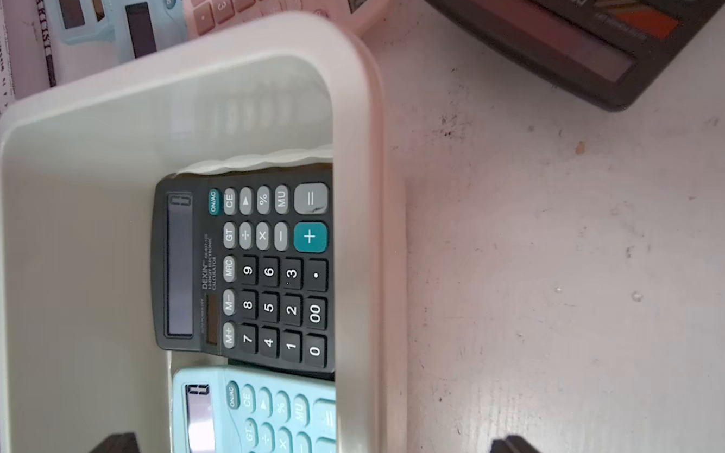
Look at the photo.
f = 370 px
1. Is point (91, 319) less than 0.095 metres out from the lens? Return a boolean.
false
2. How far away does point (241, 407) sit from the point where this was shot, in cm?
23.2 centimetres
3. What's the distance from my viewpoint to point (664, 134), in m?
0.204 metres
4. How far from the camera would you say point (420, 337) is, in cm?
24.2 centimetres
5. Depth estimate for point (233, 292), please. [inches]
9.3 inches
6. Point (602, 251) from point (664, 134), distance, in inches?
2.4 inches
